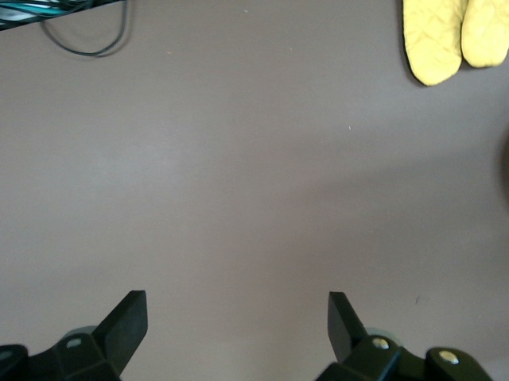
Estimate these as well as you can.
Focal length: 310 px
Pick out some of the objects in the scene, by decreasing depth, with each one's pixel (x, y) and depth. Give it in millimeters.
yellow quilted oven mitt: [432, 28]; 539 mm
yellow quilted oven mitt: [485, 28]; 526 mm

